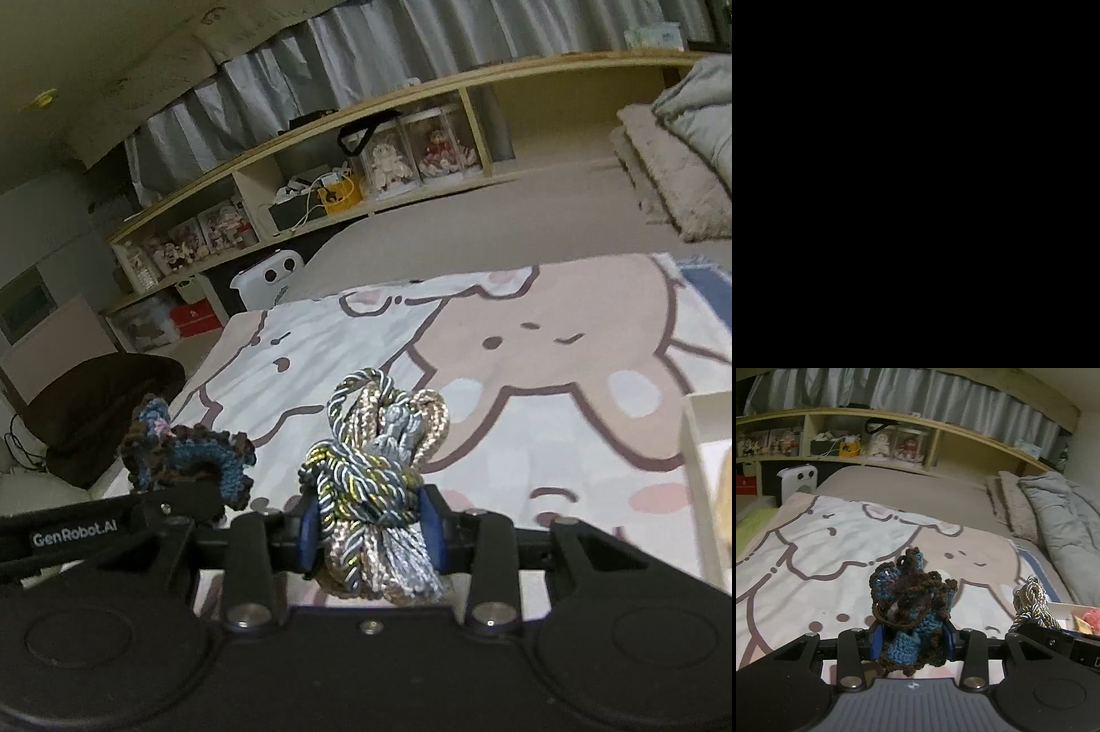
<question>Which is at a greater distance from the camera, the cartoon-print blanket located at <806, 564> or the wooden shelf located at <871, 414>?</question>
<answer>the wooden shelf</answer>
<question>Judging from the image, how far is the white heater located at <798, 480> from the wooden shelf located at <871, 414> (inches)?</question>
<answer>19.0 inches</answer>
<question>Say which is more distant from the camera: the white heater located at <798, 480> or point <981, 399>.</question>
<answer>point <981, 399></answer>
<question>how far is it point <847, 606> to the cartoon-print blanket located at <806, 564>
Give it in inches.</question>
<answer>4.7 inches</answer>
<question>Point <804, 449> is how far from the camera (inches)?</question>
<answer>37.1 inches</answer>
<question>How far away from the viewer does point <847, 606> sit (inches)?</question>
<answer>11.9 inches</answer>
